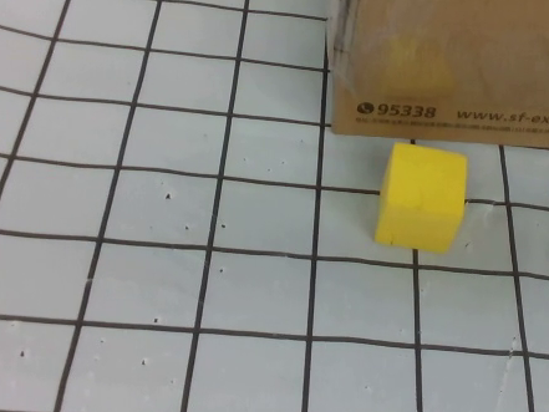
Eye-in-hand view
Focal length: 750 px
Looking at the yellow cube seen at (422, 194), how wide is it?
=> 3.9 centimeters
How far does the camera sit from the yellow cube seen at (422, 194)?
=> 34.1 centimeters
